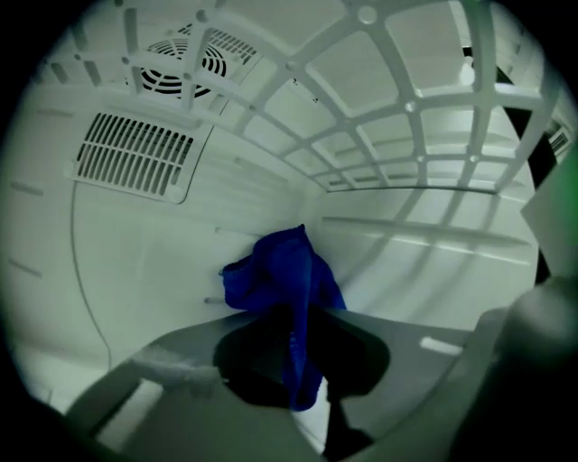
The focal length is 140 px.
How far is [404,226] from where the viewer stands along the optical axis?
84 millimetres

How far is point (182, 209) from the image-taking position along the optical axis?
0.080 meters

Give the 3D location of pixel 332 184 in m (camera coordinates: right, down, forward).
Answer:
(0.040, -0.053, 0.135)

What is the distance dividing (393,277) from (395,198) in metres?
0.059

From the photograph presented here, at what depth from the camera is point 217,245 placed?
0.099 meters

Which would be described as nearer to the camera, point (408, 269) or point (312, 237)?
point (408, 269)

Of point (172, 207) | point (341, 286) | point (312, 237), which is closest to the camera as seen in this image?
point (172, 207)

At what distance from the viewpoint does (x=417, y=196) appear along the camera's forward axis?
0.078 m

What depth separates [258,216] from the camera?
11.9 cm

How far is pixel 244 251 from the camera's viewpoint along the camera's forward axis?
11.4cm

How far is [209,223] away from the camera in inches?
3.68

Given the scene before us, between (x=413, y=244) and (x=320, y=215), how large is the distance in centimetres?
8.7

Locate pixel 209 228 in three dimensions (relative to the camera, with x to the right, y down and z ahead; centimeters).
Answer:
(-6.5, -0.5, 9.4)

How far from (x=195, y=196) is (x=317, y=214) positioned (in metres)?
0.111

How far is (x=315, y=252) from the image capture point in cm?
13.6

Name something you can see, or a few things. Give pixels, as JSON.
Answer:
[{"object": "louvred vent", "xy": [136, 154]}, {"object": "round fan grille", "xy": [185, 59]}, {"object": "blue cloth", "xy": [284, 280]}, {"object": "white wire shelf", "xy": [424, 109]}]

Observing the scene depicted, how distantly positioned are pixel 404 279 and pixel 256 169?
5.69 inches

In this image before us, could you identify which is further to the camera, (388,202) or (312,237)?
(312,237)
